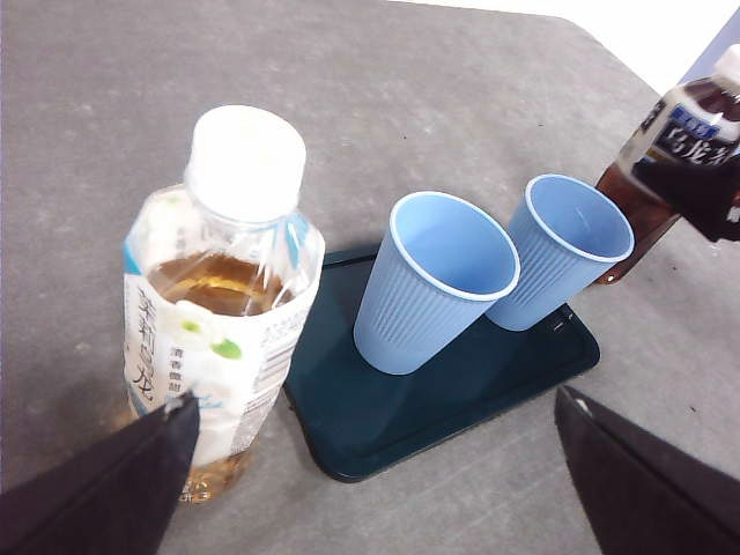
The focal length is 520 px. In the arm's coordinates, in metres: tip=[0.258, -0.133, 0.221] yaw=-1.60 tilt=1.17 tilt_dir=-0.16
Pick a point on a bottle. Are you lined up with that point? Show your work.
Bottle: pixel (222, 254)
Where the gripper would land if it went straight down: below the image
Gap right in the image: about -0.047 m
Gap up in the image: about 0.053 m
Image right, in the arm's axes = (cos(yaw), sin(yaw)) = (cos(-1.60), sin(-1.60)) = (-0.029, -1.000)
Image up, in the arm's axes = (-sin(yaw), cos(yaw)) = (1.000, -0.029)
Move = gap right * image right + gap up * image up = -0.047 * (-0.029, -1.000) + 0.053 * (1.000, -0.029) = (0.054, 0.045) m
New position = tip + move = (0.258, -0.133) + (0.054, 0.045) = (0.312, -0.088) m
Distance to move = sqrt(0.054^2 + 0.045^2) = 0.070 m
Lined up (within 0.02 m)? 0.070 >= 0.02, so no
